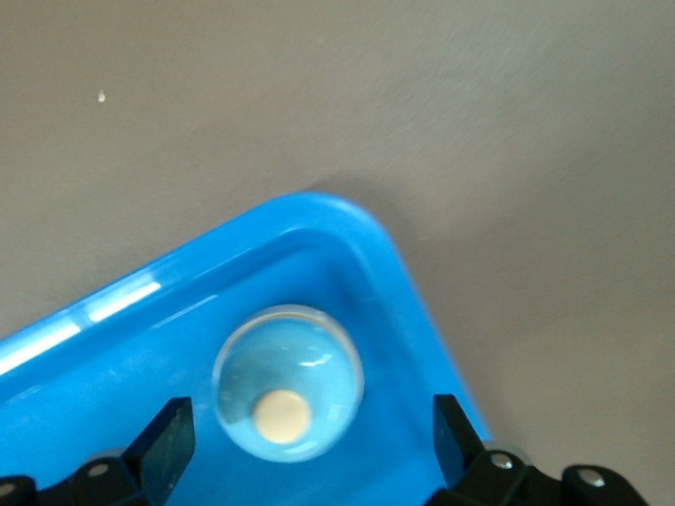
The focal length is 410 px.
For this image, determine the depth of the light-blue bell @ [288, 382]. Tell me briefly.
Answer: 15.3 cm from the camera.
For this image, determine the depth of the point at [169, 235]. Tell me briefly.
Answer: 18.6 cm from the camera.
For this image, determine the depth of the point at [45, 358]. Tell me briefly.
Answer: 15.4 cm from the camera.
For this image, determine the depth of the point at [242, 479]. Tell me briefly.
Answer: 19.7 cm from the camera.
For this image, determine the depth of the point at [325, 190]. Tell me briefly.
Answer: 18.7 cm from the camera.
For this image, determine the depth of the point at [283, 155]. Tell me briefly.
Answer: 18.4 cm from the camera.
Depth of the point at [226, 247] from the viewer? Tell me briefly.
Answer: The point at [226, 247] sits about 15.3 cm away.
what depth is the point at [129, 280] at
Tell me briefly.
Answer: The camera is 15.2 cm from the point at [129, 280].
